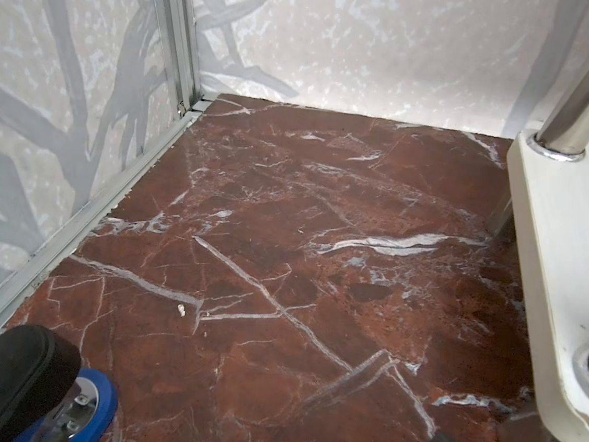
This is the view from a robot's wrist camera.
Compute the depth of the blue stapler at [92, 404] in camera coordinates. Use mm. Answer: ~155 mm
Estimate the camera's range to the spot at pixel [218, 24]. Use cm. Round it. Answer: ~44 cm
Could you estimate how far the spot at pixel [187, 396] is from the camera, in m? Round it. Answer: ~0.17 m
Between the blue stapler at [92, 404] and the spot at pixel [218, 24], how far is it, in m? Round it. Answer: ~0.41 m
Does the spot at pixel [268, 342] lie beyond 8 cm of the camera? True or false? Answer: true
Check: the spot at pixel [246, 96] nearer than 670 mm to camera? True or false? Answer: true
